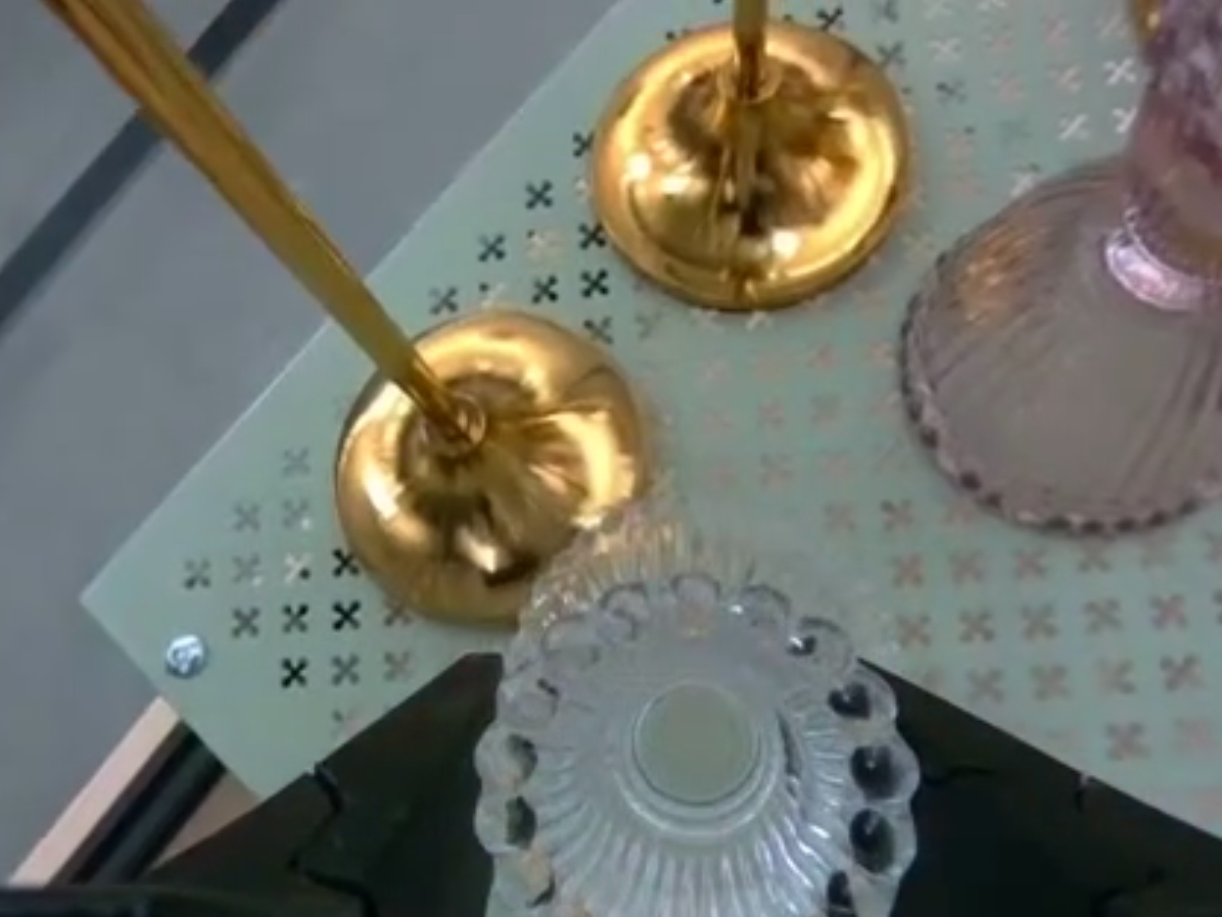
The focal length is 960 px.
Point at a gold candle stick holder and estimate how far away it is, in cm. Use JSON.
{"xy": [753, 151], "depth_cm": 19.0}
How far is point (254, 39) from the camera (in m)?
1.543
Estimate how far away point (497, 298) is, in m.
0.215
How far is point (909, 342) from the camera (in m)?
0.189
